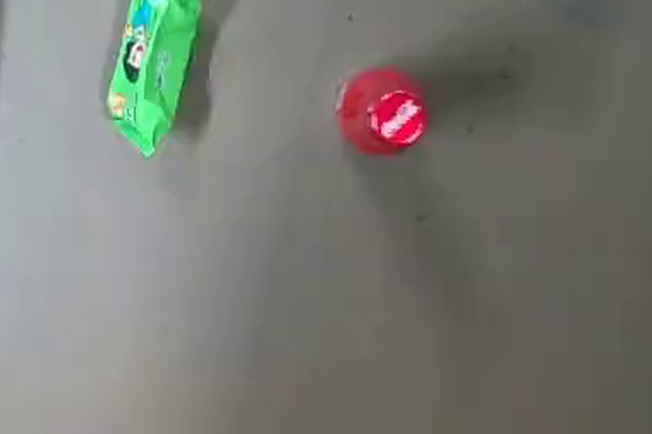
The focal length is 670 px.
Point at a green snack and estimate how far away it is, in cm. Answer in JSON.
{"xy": [158, 35], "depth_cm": 44.3}
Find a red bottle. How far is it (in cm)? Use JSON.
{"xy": [380, 103], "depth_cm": 31.7}
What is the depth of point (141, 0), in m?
0.45
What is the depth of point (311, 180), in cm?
50.9
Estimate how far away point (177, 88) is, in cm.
47.4
